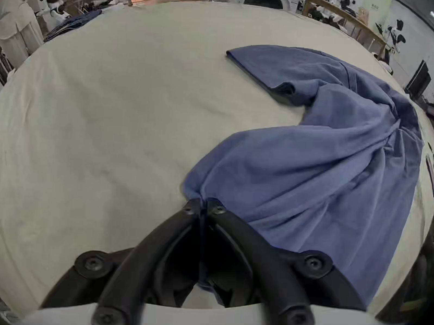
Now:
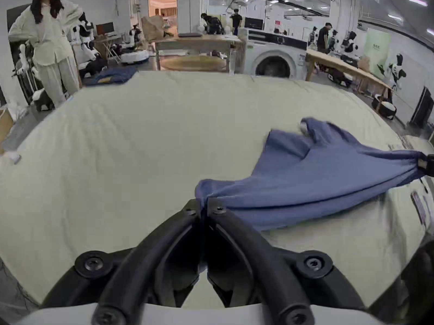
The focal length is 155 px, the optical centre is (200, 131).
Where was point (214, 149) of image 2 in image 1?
[183, 61]
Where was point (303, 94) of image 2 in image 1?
[301, 23]
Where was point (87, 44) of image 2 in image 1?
[57, 9]
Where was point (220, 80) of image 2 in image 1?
[198, 5]
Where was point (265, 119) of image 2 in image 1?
[259, 33]
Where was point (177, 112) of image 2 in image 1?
[135, 32]
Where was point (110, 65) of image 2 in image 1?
hidden
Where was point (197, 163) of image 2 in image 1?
[152, 81]
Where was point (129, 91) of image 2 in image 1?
[86, 29]
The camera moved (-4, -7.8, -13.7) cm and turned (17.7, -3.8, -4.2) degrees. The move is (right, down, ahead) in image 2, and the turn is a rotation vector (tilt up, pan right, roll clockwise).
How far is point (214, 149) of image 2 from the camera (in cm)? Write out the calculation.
In image 1: (183, 61)
Lens distortion: too large to triangulate
Estimated depth ≈ 37.1 cm
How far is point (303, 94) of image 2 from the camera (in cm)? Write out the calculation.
In image 1: (301, 23)
Lens distortion: too large to triangulate
Estimated depth ≈ 68.6 cm
